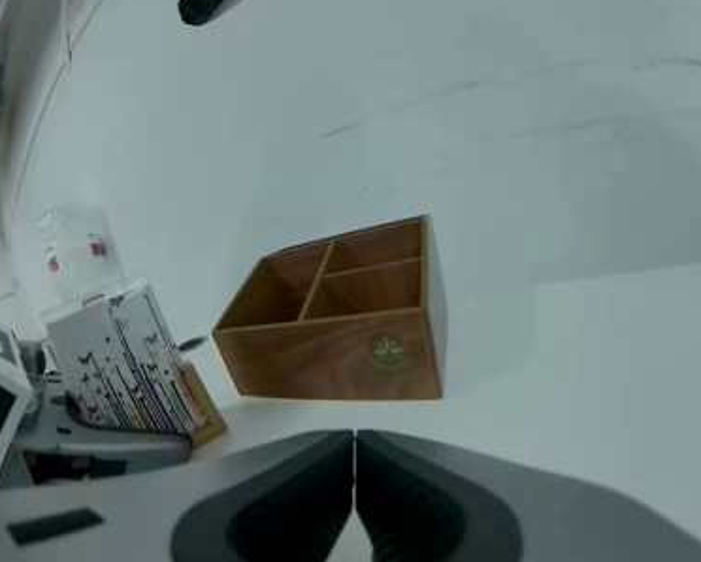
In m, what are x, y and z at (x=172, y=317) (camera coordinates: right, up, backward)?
(-0.680, -0.138, -0.974)

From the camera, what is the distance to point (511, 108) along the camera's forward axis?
40.7 centimetres

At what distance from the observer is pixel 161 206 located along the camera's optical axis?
811 millimetres

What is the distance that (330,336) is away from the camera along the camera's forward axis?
203 mm

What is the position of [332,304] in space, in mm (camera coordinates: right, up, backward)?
(-16, -20, -245)

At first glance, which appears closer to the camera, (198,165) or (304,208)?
(304,208)

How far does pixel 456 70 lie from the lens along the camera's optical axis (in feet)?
1.38

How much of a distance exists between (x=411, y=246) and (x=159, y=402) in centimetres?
26.5

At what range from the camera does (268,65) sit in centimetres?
54.0

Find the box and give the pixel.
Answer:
[345, 308]

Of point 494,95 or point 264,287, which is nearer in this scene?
point 264,287

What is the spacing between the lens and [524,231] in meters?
0.46

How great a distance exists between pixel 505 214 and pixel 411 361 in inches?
15.91

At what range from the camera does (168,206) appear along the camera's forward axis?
79.3 cm

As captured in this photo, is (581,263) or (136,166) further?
(136,166)

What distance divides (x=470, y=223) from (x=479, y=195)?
0.05 m

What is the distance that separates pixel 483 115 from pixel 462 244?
0.23m

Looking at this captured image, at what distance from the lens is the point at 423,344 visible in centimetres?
18.0
